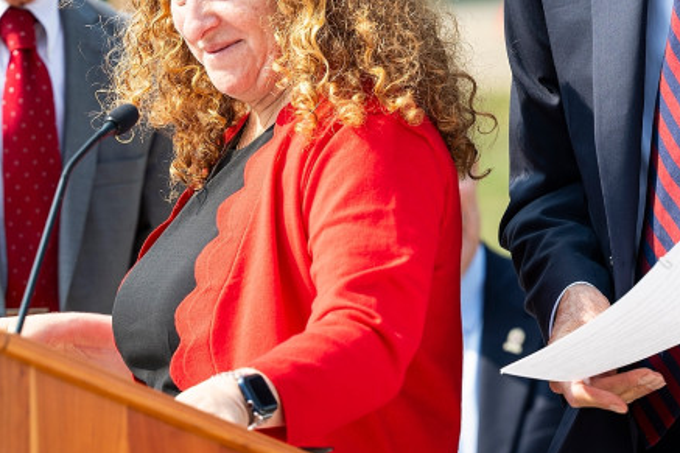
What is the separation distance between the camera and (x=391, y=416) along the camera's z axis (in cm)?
561

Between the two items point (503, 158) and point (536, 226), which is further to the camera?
point (503, 158)

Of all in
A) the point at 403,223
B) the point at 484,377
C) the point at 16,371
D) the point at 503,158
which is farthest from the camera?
the point at 503,158

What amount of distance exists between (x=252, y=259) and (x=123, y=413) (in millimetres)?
1263

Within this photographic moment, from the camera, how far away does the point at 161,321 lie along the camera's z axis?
598 cm

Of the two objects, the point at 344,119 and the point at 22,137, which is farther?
the point at 22,137

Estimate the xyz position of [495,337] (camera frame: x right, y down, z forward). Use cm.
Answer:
(35, 25, 837)

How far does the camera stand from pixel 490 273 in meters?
8.68

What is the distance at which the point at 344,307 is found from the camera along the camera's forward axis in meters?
5.18

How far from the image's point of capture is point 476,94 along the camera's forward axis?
6253 millimetres

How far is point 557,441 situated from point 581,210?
442 mm

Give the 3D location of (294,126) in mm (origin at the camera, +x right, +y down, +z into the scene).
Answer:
(-70, -155, 5709)

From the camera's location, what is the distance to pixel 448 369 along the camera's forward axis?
578 cm

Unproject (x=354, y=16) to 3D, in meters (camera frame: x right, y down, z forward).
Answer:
(0.02, -0.33, 5.83)

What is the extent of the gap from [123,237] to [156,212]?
99mm

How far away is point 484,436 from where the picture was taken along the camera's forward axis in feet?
26.7

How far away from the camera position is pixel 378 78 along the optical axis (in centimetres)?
566

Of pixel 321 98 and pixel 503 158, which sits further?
pixel 503 158

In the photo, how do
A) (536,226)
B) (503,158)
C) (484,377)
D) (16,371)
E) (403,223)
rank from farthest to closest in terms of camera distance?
(503,158) → (484,377) → (536,226) → (403,223) → (16,371)

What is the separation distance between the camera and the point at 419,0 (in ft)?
20.2

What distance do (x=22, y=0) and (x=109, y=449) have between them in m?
4.22

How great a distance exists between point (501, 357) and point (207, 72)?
2.35 meters

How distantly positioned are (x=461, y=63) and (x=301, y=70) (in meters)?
0.69
